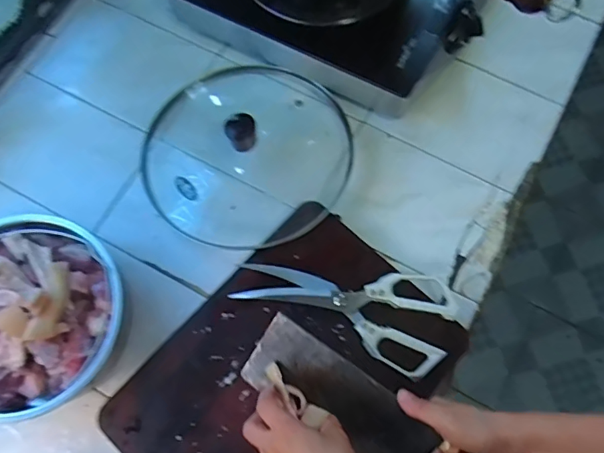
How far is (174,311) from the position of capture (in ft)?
1.94

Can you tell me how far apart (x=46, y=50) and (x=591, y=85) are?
1410mm

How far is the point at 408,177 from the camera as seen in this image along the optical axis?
2.073 ft

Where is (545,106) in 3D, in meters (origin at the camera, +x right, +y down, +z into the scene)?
(0.319, -0.157, 0.655)

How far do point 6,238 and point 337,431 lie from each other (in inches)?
15.94

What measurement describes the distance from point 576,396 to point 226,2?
45.89 inches

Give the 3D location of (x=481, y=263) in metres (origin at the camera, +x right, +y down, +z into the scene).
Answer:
(0.217, 0.045, 0.599)

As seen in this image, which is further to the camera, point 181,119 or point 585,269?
point 585,269

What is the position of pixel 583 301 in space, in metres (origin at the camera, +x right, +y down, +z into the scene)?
(0.728, 0.194, 1.282)

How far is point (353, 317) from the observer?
1.800 ft

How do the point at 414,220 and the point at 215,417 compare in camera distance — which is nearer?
the point at 215,417

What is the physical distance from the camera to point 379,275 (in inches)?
22.26

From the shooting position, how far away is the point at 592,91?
4.708 feet

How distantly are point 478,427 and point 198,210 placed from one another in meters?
0.40

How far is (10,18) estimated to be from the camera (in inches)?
23.89

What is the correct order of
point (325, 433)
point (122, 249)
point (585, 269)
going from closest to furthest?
point (325, 433), point (122, 249), point (585, 269)

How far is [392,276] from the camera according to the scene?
1.842 ft

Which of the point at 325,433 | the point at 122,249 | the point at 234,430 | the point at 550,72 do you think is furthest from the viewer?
the point at 550,72

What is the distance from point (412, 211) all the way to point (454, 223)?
0.05 m

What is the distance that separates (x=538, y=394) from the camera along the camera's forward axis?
3.863 feet

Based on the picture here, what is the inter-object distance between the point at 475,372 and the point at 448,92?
78.8cm

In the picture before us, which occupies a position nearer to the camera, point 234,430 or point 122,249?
point 234,430

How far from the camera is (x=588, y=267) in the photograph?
51.36 inches
